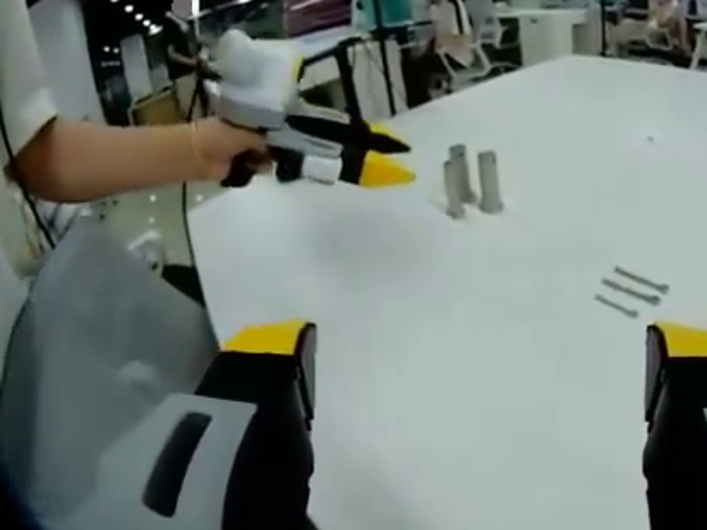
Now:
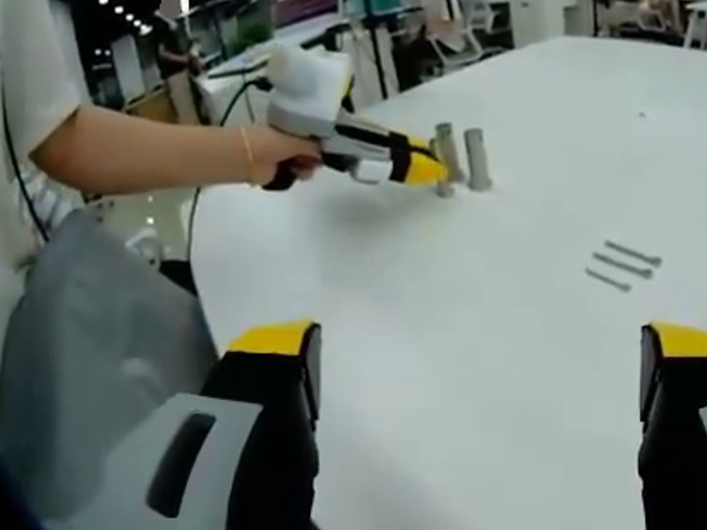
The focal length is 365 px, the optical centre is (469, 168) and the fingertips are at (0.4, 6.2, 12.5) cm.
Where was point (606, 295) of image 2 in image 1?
[613, 320]
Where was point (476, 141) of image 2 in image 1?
[489, 163]
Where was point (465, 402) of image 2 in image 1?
[469, 419]
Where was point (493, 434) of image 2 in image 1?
[496, 451]
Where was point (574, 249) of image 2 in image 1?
[582, 274]
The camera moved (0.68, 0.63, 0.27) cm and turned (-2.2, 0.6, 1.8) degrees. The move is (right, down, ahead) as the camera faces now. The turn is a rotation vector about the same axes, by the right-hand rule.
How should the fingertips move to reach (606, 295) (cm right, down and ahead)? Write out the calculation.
Same point in image 1: (613, 320)
Lens distortion: too large to triangulate
Depth by eye ≈ 23.9 cm
Right of the camera ≈ 9.9 cm
Down from the camera ≈ 9.1 cm
From the fingertips = (right, down, depth) - fingertips = (9.9, 9.1, 23.9) - (0.4, 6.2, 12.5) = (9.5, 2.9, 11.4) cm
Would closing now pinch that exact spot? no
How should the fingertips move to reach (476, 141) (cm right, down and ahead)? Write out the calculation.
Same point in image 1: (489, 163)
Lens distortion: small
With the camera's turn undone = (489, 163) rotated by (2.2, -0.6, -1.8) degrees = (485, 148)
Shift in x = 485 - 476 = 9 px, too small to triangulate
Depth by eye ≈ 36.4 cm
Right of the camera = (x - centre x) * depth / focal length = (476 - 469) * 36.4 / 365 = 0.7 cm
Down from the camera = (y - centre y) * depth / focal length = (141 - 168) * 36.4 / 365 = -2.7 cm
From the fingertips = (right, down, depth) - fingertips = (0.7, -2.7, 36.4) - (0.4, 6.2, 12.5) = (0.3, -8.9, 23.9) cm
Would closing now pinch that exact spot? no
